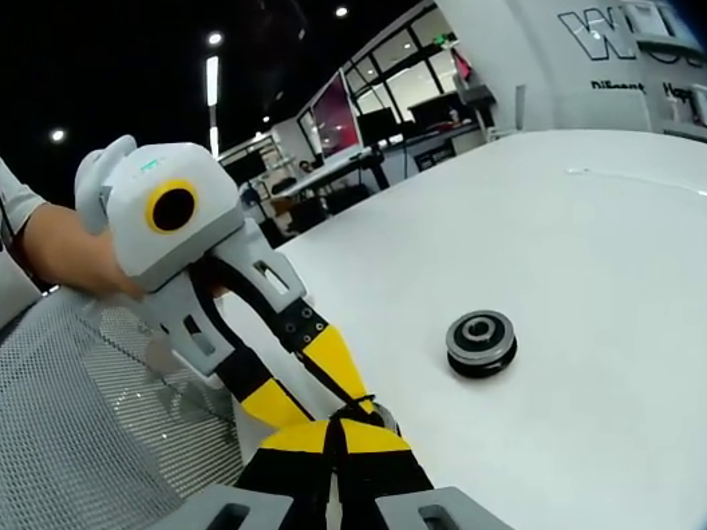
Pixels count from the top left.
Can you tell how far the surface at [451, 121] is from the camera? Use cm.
232.8 centimeters
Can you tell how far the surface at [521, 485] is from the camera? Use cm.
7.7 centimeters
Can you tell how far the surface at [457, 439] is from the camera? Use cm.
11.5 centimeters
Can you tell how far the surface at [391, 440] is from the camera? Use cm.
8.1 centimeters
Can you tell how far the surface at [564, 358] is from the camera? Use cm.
12.3 centimeters
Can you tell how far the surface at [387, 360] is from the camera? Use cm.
18.7 centimeters
